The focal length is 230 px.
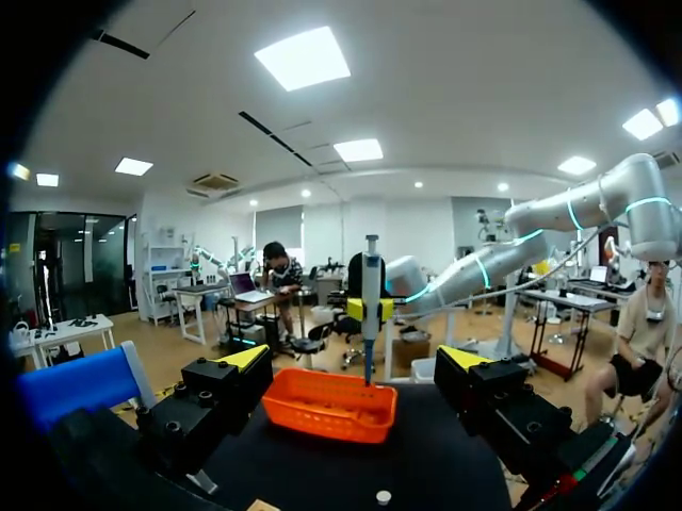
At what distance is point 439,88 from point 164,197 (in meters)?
5.11

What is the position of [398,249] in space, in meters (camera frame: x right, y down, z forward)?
(1.060, -0.379, 5.140)

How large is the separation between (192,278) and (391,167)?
4.51 meters

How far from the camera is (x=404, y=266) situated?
1.795ft

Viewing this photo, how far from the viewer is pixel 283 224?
577.0 cm

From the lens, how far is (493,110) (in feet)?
5.18

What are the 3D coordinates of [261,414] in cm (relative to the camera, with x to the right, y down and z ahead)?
(-21.9, 36.0, 42.9)

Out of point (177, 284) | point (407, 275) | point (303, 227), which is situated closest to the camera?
point (407, 275)

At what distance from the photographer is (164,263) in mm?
3479

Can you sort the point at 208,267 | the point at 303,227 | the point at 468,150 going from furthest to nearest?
the point at 303,227
the point at 208,267
the point at 468,150

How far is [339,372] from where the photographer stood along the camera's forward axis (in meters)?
2.08

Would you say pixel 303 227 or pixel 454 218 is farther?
pixel 303 227

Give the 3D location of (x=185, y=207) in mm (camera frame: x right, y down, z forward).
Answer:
(-3742, -1334, 3965)

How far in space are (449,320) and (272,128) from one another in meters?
2.69

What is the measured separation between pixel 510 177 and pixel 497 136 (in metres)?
1.42

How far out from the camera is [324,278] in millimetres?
4004

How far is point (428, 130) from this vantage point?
2.27 m

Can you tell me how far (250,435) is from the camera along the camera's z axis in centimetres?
34.7

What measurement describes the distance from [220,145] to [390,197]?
12.862ft

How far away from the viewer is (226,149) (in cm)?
240.3

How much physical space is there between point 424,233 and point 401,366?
143.73 inches

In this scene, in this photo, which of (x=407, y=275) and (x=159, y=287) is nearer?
(x=407, y=275)

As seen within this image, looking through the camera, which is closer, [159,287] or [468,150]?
[468,150]
